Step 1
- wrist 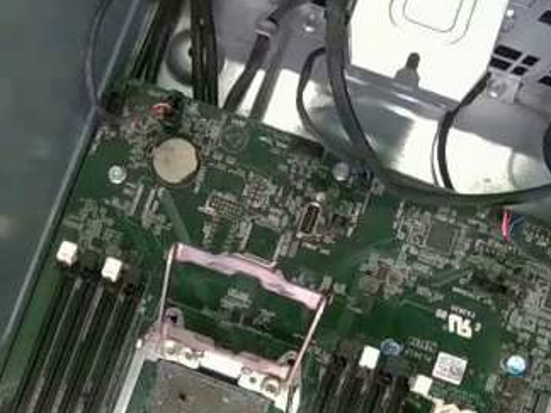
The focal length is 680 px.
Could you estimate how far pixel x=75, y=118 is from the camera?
11 in
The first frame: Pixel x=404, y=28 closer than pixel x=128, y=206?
yes
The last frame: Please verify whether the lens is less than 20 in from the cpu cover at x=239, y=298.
yes
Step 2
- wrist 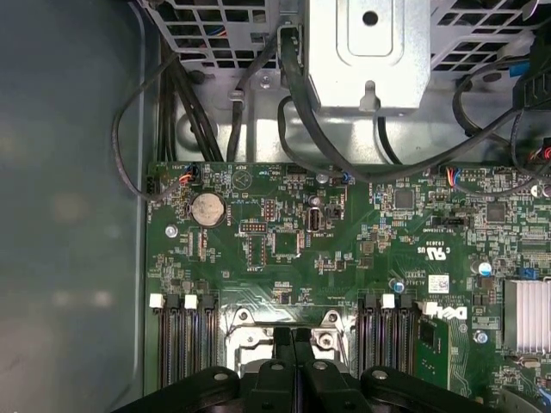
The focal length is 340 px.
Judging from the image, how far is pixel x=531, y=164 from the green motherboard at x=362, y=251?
5 in
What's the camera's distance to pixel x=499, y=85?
9 in
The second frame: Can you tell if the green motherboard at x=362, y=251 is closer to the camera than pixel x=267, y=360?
no
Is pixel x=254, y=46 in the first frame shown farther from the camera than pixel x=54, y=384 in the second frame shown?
yes
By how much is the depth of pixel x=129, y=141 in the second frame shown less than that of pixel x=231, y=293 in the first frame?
4 in
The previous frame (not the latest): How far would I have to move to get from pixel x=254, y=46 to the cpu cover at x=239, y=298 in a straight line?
5 in
